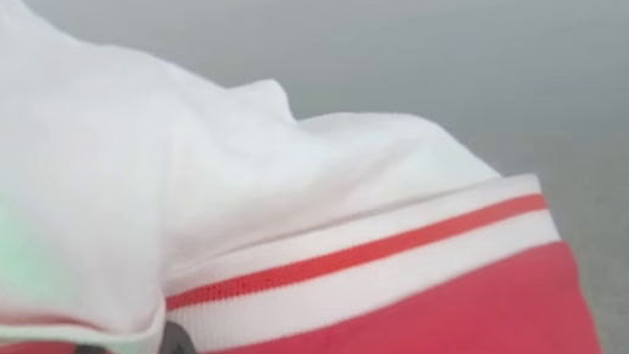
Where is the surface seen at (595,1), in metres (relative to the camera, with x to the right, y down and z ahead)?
(0.169, -0.107, 0.437)

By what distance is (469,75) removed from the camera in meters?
0.489

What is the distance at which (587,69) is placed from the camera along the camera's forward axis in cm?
49.4

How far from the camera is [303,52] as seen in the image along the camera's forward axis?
44.8 centimetres

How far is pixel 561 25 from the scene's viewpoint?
0.454m

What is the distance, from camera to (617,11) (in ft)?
1.467

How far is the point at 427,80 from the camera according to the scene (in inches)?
19.23

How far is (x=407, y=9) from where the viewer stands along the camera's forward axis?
424mm

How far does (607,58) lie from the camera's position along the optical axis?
487 mm

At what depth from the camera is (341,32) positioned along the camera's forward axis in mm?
436
